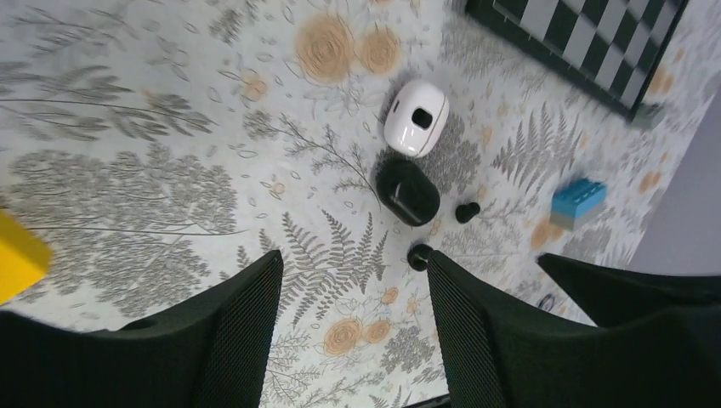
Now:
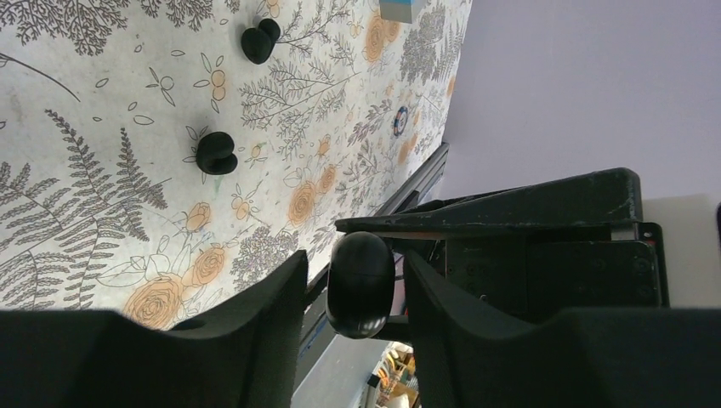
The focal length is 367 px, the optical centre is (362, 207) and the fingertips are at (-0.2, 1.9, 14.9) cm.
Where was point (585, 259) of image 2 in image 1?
out of view
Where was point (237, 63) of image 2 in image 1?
[449, 219]
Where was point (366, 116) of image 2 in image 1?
[517, 286]
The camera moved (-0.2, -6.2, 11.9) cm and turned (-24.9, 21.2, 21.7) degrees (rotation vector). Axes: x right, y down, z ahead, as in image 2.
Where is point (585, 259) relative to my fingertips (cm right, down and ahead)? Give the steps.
Same point in image 1: out of view, so can't triangulate
Estimated depth ≈ 15.6 cm
Right of the camera = (x - centre x) × depth / focal length = (585 - 362) × 15.6 / 367 = 9.5 cm
Down from the camera = (y - centre y) × depth / focal length = (259 - 207) × 15.6 / 367 = 2.2 cm
From the fingertips = (right, down, depth) - fingertips = (9.5, 2.2, 15.6) - (-0.2, 1.9, 14.9) = (9.7, 0.3, 0.7) cm
Between the fingers? no
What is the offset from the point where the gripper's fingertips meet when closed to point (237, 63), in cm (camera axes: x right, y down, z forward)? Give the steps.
Same point in image 1: (449, 219)
Lens distortion: small
Corrected for the turn = (449, 219) rotated by (24.9, -21.2, -21.7) degrees = (280, 44)
Shift in x = 280 - 237 = 43 px
Pixels from centre = 280 - 362 = -82 px
Depth = (focal length × move right - pixels from centre × move ahead) / shift = (367 × (-0.2) - (-82) × 11.9) / 43 = (-73.4 - (-975.8)) / 43 = 902.4 / 43 = 21.0 cm
Right of the camera = (x - centre x) × depth / focal length = (237 - 362) × 21.0 / 367 = -7.2 cm
Down from the camera = (y - centre y) × depth / focal length = (63 - 207) × 21.0 / 367 = -8.2 cm
From the fingertips = (right, down, depth) - fingertips = (-7.2, -8.2, 21.0) - (-0.2, 1.9, 14.9) = (-7.0, -10.1, 6.1) cm
Between the fingers? no
